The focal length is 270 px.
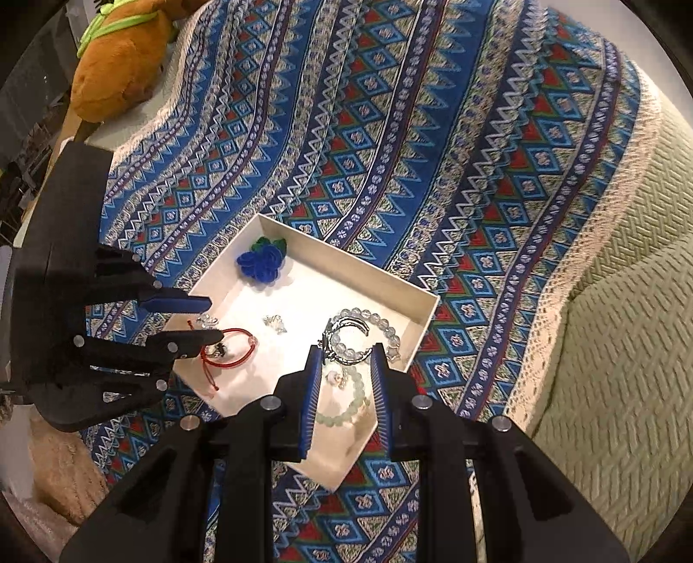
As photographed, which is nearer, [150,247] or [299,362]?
[299,362]

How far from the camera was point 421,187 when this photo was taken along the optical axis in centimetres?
29.2

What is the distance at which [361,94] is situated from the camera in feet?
0.83

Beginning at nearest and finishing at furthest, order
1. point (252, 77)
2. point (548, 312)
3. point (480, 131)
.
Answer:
1. point (480, 131)
2. point (548, 312)
3. point (252, 77)

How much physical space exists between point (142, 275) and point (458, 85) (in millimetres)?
332

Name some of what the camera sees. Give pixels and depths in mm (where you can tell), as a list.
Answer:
- green woven cushion (628, 347)
- white shallow box (347, 256): 238 mm
- blue felt flower (262, 260): 255 mm
- pale green bead bracelet (350, 411)
- silver star-charm bangle (347, 342)
- brown plush toy (121, 56)

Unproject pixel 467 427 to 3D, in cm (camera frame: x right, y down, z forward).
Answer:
(3.7, 4.2, 6.7)

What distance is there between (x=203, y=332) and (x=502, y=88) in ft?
1.13

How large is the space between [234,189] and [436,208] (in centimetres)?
27.9

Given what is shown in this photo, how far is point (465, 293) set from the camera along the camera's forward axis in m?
0.27

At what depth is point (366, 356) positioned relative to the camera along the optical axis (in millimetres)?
242

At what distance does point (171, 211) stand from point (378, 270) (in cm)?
33.0

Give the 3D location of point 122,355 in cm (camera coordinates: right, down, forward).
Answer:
(-11.9, 3.6, 10.3)

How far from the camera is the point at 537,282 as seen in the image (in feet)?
0.85

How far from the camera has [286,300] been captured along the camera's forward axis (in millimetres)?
269

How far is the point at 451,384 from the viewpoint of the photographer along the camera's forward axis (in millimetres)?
228

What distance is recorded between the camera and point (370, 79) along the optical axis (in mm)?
237

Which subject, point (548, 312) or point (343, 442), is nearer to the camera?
point (343, 442)
